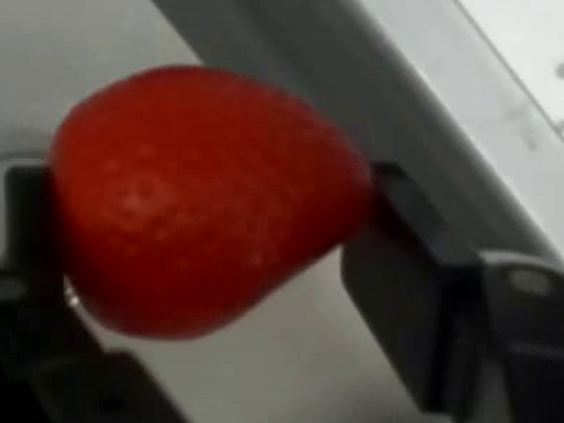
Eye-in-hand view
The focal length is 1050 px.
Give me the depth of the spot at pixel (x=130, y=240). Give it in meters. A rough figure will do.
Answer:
0.14 m
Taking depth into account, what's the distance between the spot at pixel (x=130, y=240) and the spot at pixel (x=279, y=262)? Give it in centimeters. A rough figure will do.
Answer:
2 cm
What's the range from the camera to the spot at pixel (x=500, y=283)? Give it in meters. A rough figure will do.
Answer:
0.14 m
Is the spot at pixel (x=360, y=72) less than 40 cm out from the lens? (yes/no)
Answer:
yes
